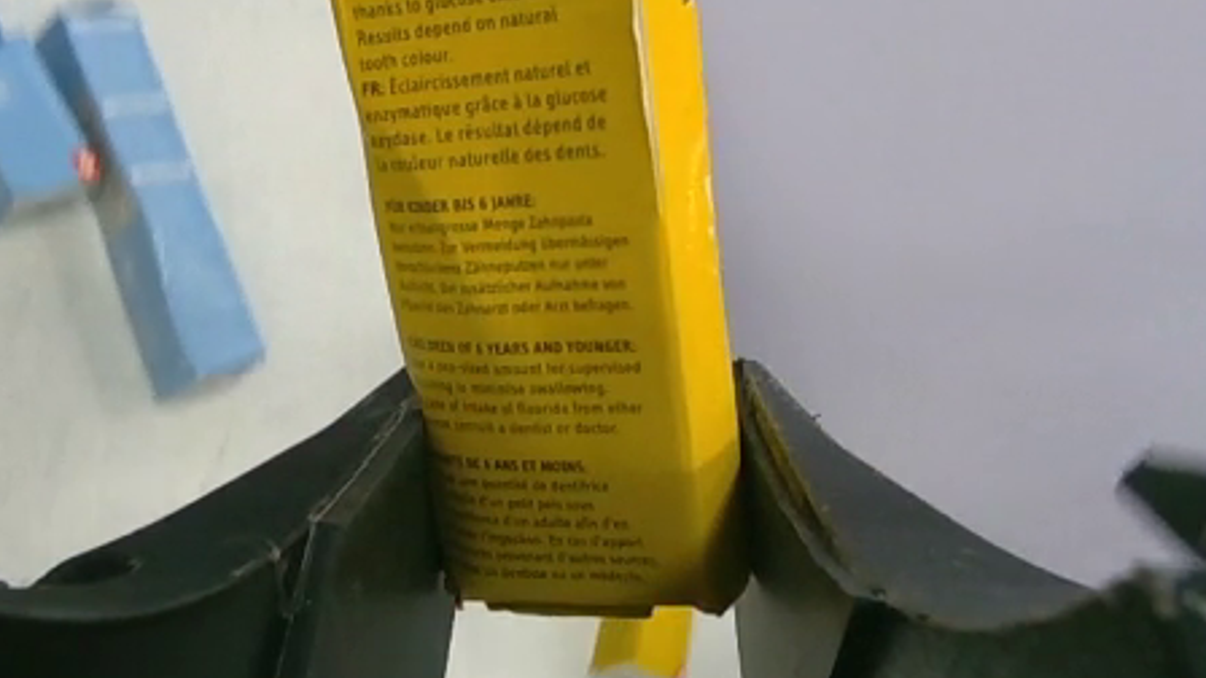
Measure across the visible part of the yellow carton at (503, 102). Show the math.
True size ~ 3.6 cm
Opposite edges: (361, 126), (699, 70)
Apparent size = sqrt((699 - 361)**2 + (126 - 70)**2) = 343 px
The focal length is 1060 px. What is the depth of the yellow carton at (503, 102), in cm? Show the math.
Depth = focal length * true size / apparent size = 1060 * 3.6 / 343 = 11.1 cm
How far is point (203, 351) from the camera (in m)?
0.41
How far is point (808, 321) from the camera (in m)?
0.76
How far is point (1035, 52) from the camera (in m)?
0.66
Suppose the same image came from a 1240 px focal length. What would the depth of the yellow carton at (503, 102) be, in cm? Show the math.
Depth = focal length * true size / apparent size = 1240 * 3.6 / 343 = 13.0 cm
